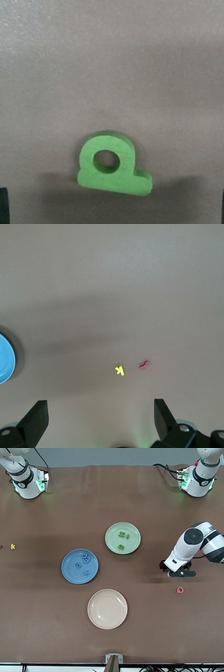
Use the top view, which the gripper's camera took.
Relative to the camera, the green letter at (113, 165) sits at a depth of 17.1cm.
Along the camera's viewing axis, point (1, 30) is 16.4cm out.
From the viewpoint of this photo, point (9, 105) is 17.0cm away.
The z-distance from the camera to point (124, 84) is 16.4cm.
The depth of point (180, 140) is 16.6cm.
Looking through the camera, point (167, 198) is about 17.2cm away.
Judging by eye, point (109, 190) is 16.5cm from the camera.
The green letter at (113, 165) and point (1, 30) sit about 7.8cm from each other.
